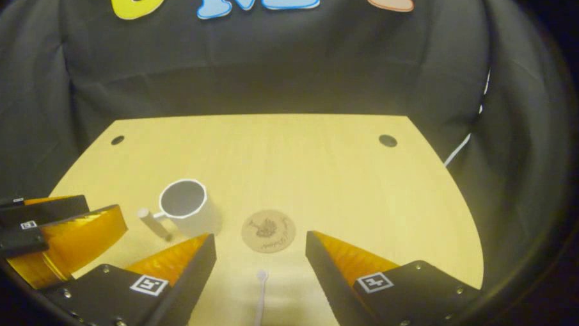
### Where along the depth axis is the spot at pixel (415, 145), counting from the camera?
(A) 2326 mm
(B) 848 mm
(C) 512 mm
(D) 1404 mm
C

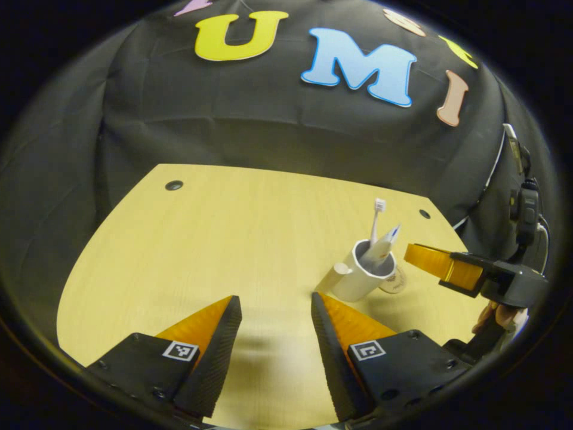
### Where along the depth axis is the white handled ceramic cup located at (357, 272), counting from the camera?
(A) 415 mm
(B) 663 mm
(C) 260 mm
C

